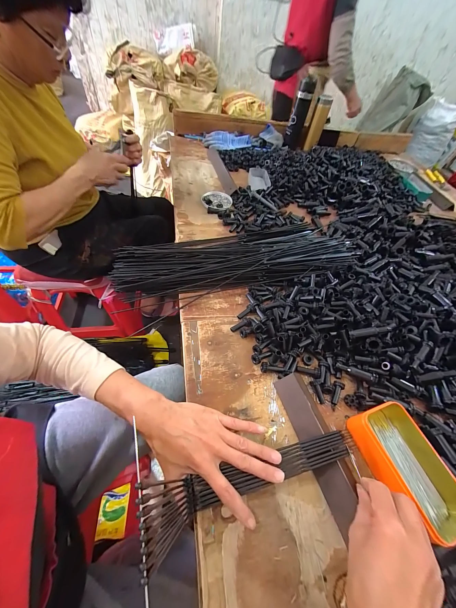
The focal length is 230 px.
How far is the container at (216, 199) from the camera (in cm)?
68.5
